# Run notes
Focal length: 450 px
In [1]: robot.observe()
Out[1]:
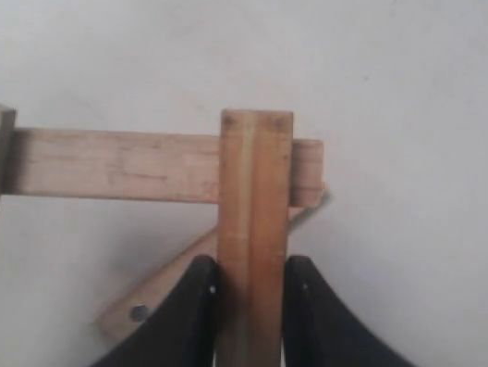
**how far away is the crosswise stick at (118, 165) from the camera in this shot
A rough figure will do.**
Approximately 4 inches.

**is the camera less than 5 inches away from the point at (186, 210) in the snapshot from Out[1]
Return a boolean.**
False

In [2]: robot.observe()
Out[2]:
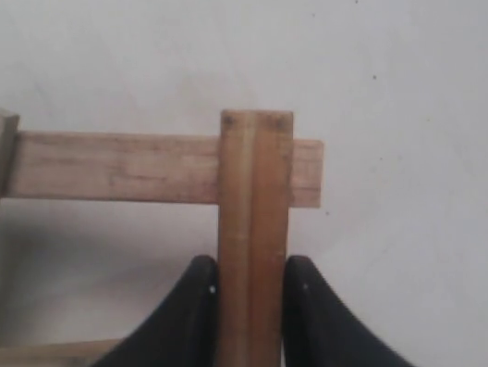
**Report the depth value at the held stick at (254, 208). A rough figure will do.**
Approximately 4 inches.

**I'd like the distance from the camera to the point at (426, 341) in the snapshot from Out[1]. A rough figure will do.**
Approximately 8 inches.

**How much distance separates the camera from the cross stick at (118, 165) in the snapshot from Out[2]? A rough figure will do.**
Approximately 4 inches.

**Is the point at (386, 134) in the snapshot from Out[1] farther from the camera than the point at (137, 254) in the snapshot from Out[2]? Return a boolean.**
True

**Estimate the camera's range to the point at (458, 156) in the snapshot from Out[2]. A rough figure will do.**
Approximately 8 inches.

